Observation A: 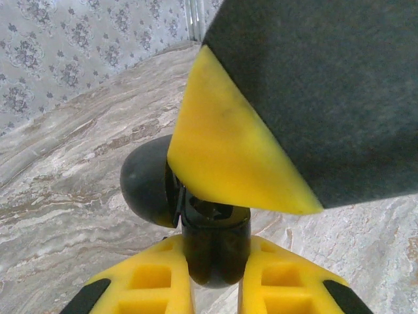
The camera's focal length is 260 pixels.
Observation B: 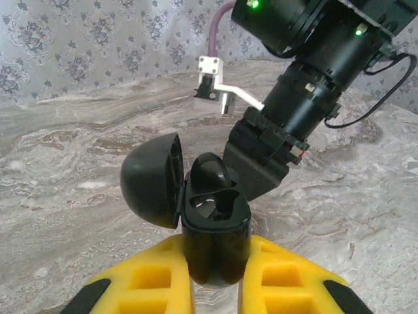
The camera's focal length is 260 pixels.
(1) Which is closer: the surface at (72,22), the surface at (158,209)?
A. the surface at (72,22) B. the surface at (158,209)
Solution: B.
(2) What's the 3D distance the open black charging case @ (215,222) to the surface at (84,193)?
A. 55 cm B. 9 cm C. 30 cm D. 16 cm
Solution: C.
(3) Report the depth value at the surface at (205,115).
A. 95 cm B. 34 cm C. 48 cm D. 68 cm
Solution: C.
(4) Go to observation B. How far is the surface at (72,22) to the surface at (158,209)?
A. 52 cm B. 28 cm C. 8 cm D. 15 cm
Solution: A.
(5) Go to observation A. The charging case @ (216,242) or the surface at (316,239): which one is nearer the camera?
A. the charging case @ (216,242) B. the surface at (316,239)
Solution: A.
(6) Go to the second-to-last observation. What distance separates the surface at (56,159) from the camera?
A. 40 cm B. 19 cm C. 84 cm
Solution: A.
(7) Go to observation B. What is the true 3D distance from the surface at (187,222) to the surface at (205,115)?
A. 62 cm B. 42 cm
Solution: B.
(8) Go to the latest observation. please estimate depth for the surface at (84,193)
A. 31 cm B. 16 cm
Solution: A.
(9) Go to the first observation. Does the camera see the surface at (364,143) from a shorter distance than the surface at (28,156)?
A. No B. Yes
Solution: B.
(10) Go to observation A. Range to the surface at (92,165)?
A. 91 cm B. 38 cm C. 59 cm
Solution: B.
